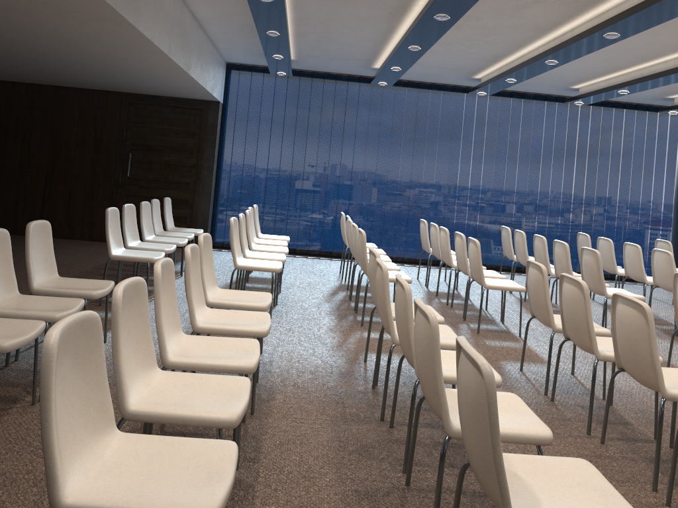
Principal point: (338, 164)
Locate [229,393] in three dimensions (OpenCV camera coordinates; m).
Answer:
(-0.45, 0.95, 2.40)

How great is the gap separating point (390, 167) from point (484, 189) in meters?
1.70

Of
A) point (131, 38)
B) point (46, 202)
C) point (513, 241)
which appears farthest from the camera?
point (513, 241)

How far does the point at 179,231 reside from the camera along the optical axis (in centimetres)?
785

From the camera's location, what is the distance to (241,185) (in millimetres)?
9754

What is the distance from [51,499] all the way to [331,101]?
864cm

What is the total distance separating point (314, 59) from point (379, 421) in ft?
21.0

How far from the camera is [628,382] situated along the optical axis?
4504 mm

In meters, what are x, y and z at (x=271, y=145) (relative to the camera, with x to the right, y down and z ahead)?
(-1.14, -0.32, 9.82)

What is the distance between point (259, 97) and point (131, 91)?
6.72ft

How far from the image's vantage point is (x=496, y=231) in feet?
33.0

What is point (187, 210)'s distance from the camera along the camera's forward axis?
952cm

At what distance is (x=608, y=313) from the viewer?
7225 millimetres

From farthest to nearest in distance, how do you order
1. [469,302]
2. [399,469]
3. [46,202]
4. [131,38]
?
1. [46,202]
2. [469,302]
3. [131,38]
4. [399,469]

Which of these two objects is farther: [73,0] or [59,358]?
[73,0]

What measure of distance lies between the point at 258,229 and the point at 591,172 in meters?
5.94

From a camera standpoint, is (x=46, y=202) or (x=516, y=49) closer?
(x=516, y=49)

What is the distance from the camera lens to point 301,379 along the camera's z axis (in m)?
3.94

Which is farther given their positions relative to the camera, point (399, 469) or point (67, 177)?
point (67, 177)

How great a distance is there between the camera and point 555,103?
10178 millimetres

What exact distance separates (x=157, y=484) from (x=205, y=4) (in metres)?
5.49

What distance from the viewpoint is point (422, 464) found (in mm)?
2890

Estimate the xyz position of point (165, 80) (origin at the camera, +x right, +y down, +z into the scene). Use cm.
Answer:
(-230, -111, 766)
